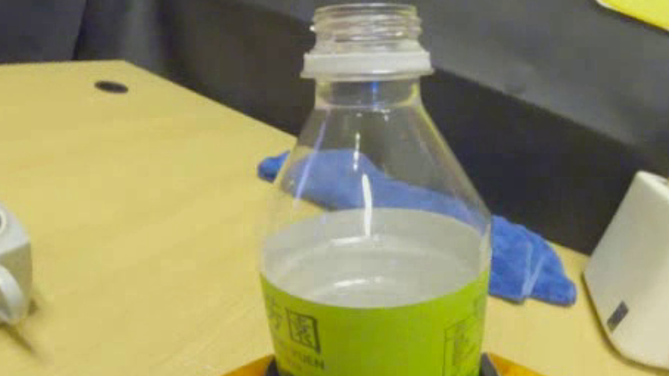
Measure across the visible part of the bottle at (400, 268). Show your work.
True span ≈ 4.7 cm
Edges: (261, 263), (486, 272)
Span in the image = √((486 − 261)² + (272 − 263)²) = 225 px
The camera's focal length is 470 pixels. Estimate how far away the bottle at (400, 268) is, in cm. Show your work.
Distance from the camera = focal length × true span ÷ span in the image = 470 × 4.7 ÷ 225 = 9.8 cm
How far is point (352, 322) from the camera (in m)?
0.087
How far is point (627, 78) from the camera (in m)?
0.509
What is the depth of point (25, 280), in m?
0.192
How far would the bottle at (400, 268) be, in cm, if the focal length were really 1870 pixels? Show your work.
Distance from the camera = focal length × true span ÷ span in the image = 1870 × 4.7 ÷ 225 = 39.1 cm
